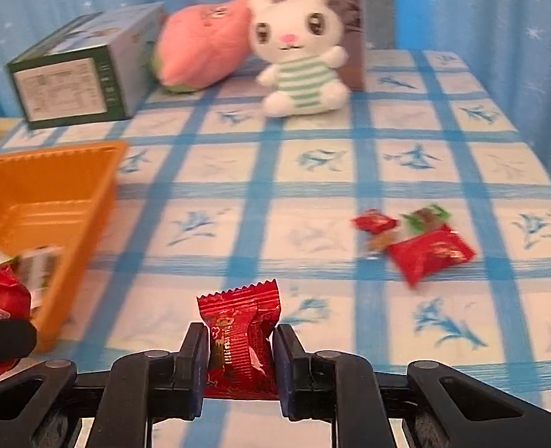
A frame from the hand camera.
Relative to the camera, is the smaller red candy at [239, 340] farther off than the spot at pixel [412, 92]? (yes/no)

no

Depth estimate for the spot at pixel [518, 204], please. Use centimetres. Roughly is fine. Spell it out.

forty-three centimetres

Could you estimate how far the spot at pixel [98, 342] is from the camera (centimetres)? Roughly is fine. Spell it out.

thirty-six centimetres

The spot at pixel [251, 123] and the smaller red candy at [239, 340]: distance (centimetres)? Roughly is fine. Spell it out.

fifty centimetres

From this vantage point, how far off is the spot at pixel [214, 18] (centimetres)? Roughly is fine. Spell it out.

sixty-five centimetres

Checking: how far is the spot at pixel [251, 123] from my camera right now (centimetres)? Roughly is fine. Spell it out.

sixty centimetres

